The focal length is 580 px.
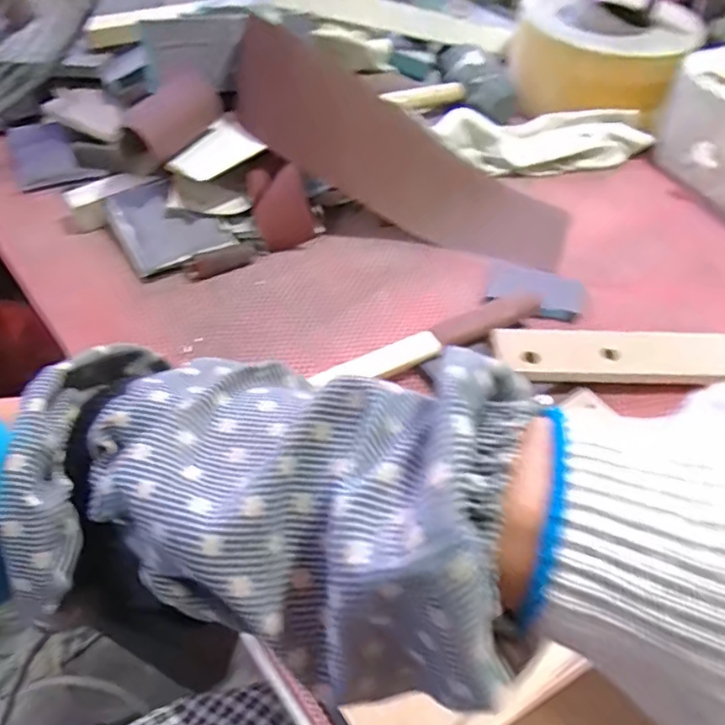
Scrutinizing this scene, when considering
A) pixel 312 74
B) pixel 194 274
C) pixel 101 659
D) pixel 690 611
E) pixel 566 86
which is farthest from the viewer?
pixel 101 659

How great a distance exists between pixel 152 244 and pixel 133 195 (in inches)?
2.57

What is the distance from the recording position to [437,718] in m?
0.356

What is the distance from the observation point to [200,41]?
65.3 centimetres

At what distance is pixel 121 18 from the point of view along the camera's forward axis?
73.2 cm

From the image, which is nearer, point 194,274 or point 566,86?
point 194,274

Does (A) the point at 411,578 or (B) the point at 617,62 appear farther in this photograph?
(B) the point at 617,62

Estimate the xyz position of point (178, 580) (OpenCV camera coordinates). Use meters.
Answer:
(-0.063, 0.075, 0.200)

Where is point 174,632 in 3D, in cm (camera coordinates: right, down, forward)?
(-7.8, 11.2, 24.2)

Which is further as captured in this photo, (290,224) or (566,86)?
(566,86)

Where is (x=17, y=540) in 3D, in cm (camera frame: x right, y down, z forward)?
(-11.4, 5.9, 19.2)

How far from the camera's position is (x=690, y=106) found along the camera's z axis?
705mm

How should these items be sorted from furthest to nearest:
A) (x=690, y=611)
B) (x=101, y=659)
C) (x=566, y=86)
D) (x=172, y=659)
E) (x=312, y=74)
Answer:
(x=101, y=659) → (x=566, y=86) → (x=312, y=74) → (x=172, y=659) → (x=690, y=611)

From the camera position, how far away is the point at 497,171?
739mm

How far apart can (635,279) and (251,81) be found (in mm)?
496

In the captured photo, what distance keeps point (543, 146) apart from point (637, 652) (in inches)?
28.53

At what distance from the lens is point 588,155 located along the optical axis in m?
0.740

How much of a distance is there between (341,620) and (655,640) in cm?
7.5

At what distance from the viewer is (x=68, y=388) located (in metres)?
0.230

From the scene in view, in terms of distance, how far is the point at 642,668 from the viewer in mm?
135

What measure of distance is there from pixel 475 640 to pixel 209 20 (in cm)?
70.5

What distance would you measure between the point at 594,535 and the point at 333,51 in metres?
0.720

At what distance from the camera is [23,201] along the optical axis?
0.676m
